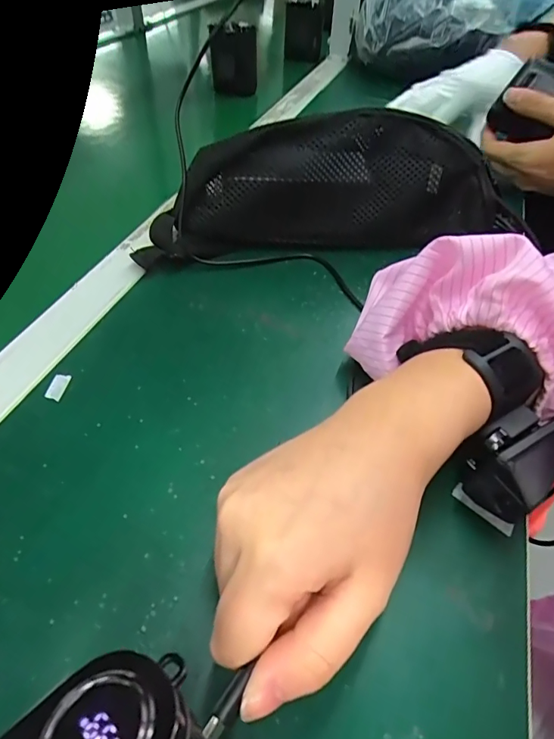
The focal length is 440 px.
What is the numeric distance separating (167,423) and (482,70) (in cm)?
66.9

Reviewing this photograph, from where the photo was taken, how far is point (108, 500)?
233mm

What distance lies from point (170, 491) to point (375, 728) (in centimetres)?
13.8

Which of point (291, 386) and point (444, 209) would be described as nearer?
point (291, 386)

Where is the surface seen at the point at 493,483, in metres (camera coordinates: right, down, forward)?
(0.104, 0.055, 0.214)

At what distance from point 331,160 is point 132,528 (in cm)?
31.5

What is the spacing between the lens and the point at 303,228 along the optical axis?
0.384 meters

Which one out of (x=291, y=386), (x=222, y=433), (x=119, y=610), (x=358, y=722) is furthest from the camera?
(x=291, y=386)

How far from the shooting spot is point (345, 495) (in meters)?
0.157

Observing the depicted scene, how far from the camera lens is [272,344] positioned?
315mm

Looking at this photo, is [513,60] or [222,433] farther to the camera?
[513,60]

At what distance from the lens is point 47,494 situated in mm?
234

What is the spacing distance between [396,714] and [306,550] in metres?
0.095

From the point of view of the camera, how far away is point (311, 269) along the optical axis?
1.239ft

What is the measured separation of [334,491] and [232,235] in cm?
27.7

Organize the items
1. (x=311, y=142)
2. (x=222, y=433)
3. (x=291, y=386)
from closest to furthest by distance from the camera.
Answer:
(x=222, y=433) → (x=291, y=386) → (x=311, y=142)

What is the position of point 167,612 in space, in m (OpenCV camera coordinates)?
(-0.049, 0.109, 0.200)

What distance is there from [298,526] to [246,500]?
0.076 ft

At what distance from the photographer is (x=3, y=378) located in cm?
28.2

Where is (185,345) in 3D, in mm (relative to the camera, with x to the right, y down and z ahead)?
(-64, -17, 313)

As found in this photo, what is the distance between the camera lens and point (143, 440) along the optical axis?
259mm

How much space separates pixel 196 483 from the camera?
0.242 m

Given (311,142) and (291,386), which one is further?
(311,142)
